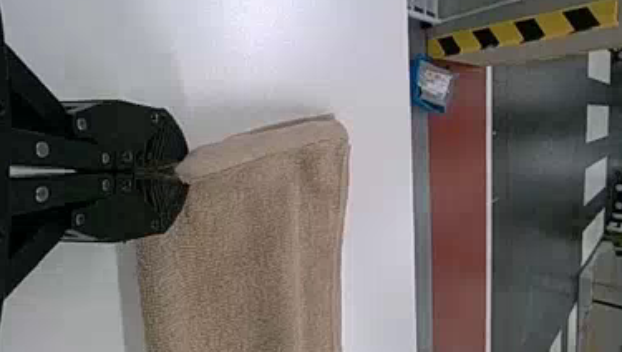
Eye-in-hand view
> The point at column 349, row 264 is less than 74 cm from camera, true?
Yep
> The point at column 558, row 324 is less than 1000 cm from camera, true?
Yep
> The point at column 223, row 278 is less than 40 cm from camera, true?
Yep
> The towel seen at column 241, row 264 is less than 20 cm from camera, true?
Nope
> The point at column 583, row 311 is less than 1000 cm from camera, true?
Yep
